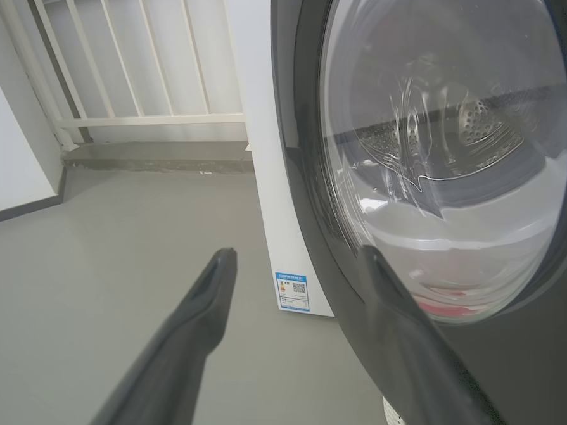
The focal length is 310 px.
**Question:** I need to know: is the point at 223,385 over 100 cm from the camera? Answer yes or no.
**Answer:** No

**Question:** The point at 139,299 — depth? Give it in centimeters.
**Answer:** It's 83.1 cm away.

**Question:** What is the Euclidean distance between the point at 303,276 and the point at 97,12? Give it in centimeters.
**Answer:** That's roughly 143.0 cm.

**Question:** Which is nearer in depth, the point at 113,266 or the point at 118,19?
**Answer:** The point at 113,266 is nearer.

